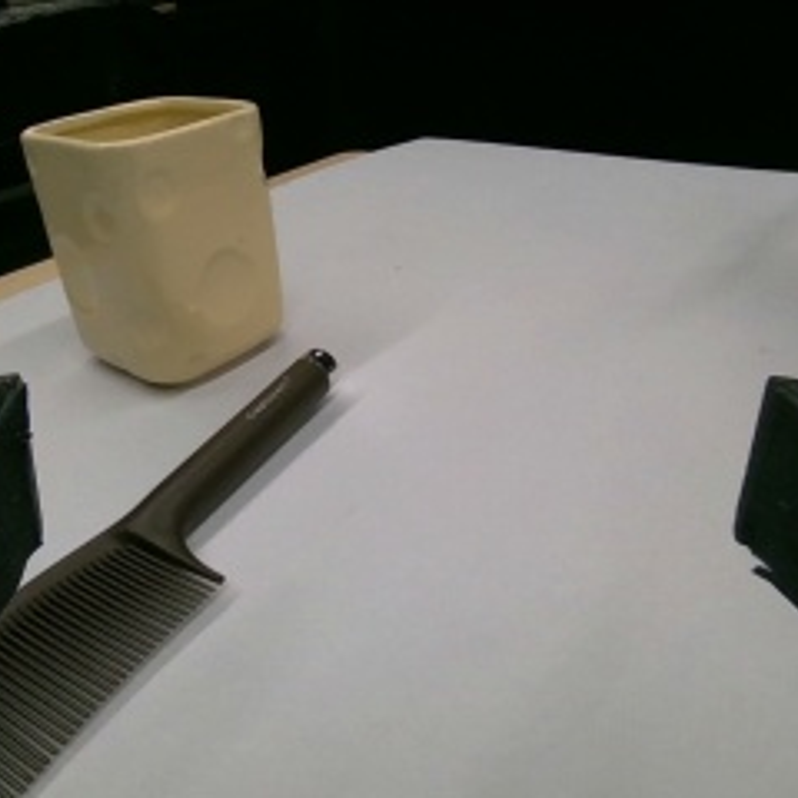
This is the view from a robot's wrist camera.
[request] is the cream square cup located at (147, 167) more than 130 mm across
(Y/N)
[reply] N.
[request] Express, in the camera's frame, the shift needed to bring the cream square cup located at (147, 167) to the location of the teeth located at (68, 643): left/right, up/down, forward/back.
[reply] Left: 3 mm, then down: 155 mm, then back: 72 mm.
